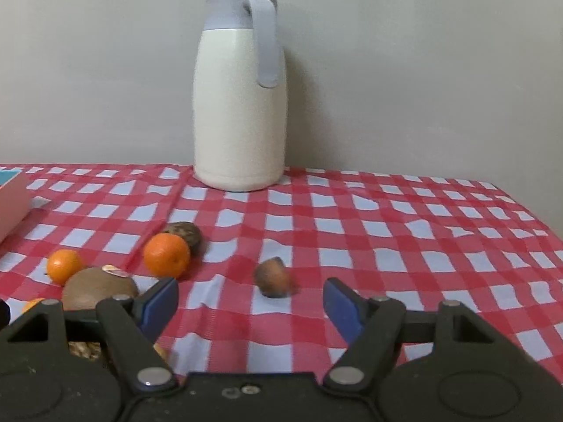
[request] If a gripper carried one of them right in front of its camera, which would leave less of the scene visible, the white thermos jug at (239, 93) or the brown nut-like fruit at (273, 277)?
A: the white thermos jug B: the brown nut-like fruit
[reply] A
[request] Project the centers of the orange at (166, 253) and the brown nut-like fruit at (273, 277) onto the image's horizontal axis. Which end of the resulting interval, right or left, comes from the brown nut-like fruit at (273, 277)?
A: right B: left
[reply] A
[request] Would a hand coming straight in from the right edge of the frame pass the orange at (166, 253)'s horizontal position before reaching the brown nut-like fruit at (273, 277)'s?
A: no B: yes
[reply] A
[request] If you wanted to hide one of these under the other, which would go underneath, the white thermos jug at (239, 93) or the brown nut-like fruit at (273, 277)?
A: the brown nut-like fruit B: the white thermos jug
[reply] A
